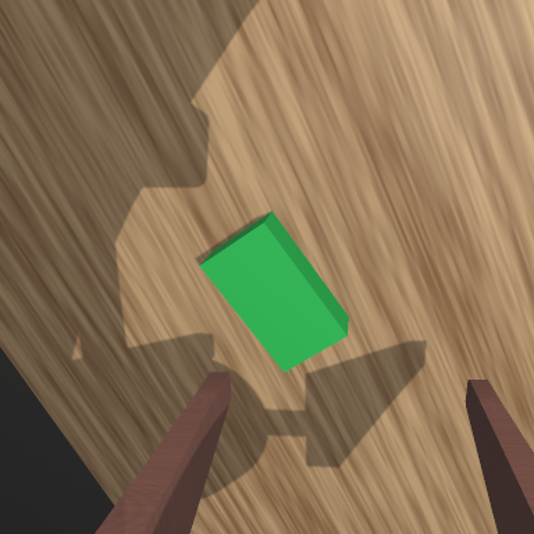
Please tell me if, in the camera image, the end effector must shift up or down to be aimed at the spot at [287, 390].
down
Starting from the current fingertip position, how should the arm move in the gripper frame to reach the block in mm?
27 millimetres left / 22 millimetres up / 28 millimetres forward
How far do I need to slide sideways to line up with the spot at [46, 78] in mm?
110 millimetres left
